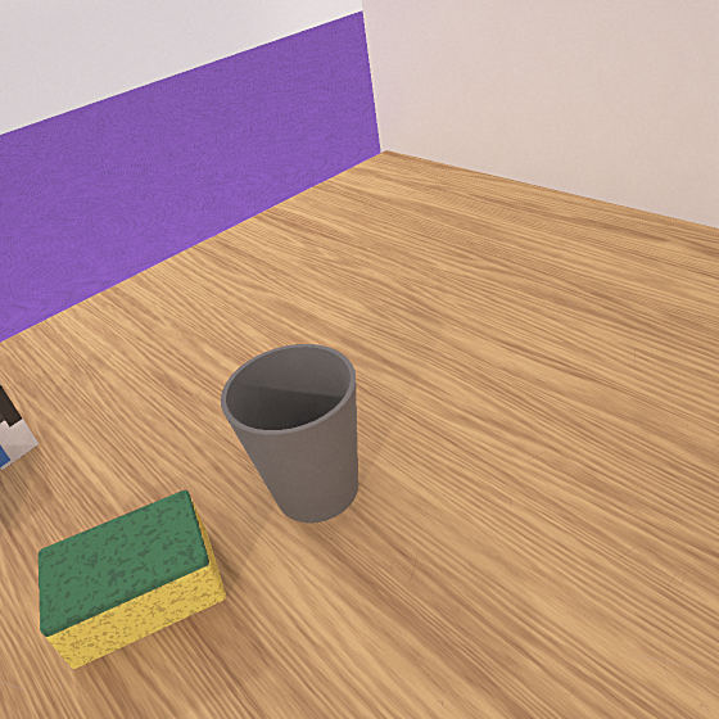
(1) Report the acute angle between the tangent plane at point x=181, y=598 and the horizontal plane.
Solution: 90 degrees.
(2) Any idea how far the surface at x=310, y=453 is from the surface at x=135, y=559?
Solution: 10.7 cm.
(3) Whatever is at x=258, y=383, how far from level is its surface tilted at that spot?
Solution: 82 degrees.
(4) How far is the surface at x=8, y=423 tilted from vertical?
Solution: 0 degrees.
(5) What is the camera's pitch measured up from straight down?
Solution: 52 degrees.
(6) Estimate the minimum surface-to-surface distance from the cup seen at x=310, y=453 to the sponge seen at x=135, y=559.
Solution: 4.0 cm.
